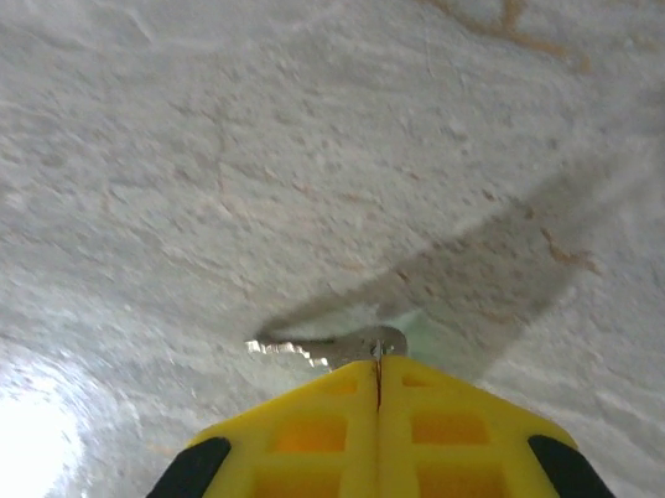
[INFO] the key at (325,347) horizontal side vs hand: Left
